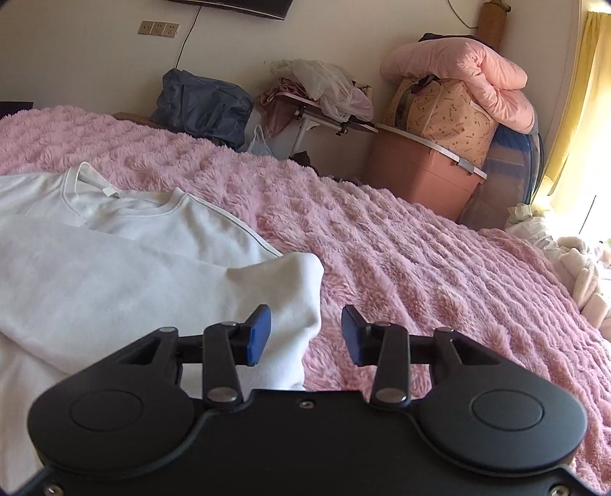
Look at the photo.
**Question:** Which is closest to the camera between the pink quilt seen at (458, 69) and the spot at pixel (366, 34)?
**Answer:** The pink quilt seen at (458, 69)

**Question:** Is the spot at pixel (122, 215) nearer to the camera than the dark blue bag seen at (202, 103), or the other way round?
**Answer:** The spot at pixel (122, 215)

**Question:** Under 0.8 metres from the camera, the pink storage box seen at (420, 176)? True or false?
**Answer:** False

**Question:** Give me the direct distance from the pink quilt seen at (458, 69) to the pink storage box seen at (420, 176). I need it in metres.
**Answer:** Approximately 0.508 metres

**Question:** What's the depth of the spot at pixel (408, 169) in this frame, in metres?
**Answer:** Approximately 1.202 metres

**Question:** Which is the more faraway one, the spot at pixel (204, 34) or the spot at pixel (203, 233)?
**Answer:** The spot at pixel (204, 34)

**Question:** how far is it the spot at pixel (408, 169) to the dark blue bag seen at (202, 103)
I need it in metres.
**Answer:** Approximately 1.029 metres

